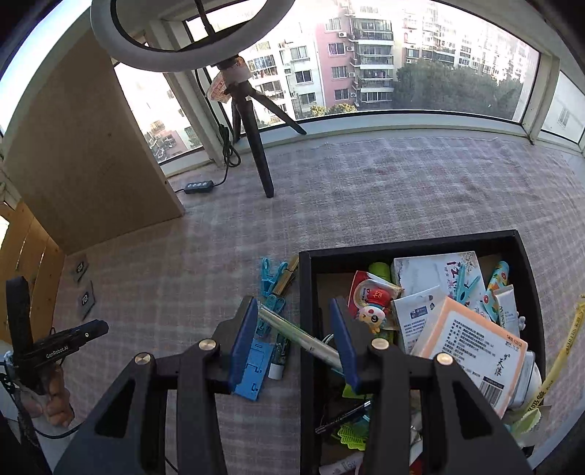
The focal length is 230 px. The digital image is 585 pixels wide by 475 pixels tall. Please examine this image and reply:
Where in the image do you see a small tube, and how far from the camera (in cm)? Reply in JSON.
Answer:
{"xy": [279, 360], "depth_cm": 22.6}

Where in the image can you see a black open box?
(413, 239)

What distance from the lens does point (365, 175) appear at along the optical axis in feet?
1.13

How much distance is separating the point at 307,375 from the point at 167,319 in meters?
0.23

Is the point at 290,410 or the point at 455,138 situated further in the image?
the point at 455,138

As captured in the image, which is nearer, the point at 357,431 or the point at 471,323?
the point at 471,323

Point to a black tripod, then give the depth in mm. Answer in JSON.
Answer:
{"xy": [256, 143], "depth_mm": 301}

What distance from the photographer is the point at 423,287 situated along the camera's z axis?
207 millimetres

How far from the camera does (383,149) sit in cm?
36.6

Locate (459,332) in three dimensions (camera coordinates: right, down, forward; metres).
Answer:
(0.128, 0.069, 0.129)

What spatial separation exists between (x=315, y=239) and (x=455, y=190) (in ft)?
0.83

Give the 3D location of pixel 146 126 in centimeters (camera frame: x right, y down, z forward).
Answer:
(-31.8, -25.3, 36.2)

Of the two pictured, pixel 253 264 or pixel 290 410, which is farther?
pixel 253 264

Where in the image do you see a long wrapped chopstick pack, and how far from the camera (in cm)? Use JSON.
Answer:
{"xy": [300, 334], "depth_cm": 19.8}

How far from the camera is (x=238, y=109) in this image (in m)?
0.27

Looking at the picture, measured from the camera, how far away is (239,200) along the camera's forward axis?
14.53 inches

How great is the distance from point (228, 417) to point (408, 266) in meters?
0.28

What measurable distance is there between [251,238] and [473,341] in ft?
0.99

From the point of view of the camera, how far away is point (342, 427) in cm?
15.6

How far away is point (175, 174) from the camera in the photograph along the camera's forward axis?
17.48 inches

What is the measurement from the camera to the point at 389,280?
23.2 centimetres
